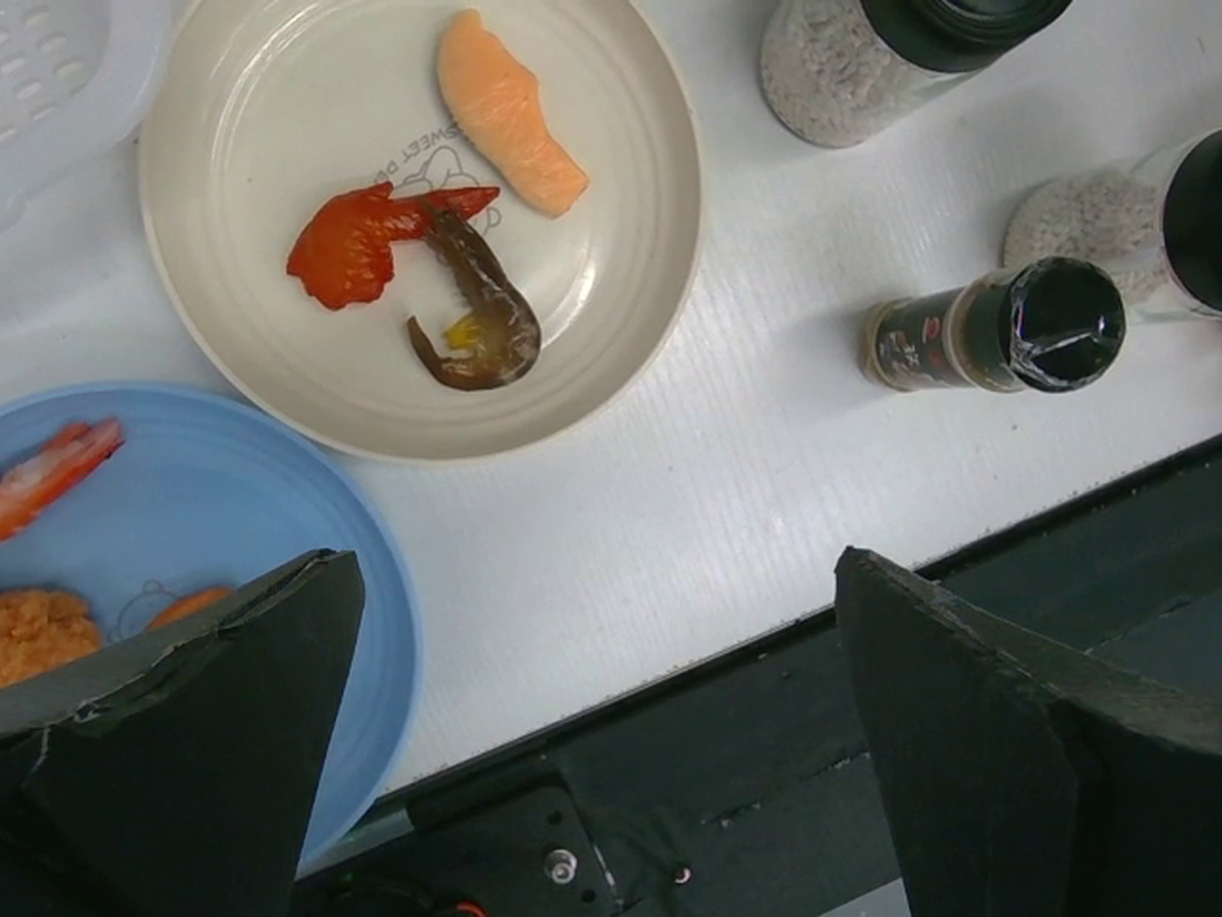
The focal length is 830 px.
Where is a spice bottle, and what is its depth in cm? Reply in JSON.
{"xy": [1016, 333], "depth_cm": 24.4}
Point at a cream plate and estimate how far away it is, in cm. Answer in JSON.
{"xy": [302, 115], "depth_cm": 30.4}
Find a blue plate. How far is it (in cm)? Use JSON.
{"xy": [218, 495], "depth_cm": 31.4}
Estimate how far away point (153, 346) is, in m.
0.310
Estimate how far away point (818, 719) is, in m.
0.367
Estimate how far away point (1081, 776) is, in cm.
7.2
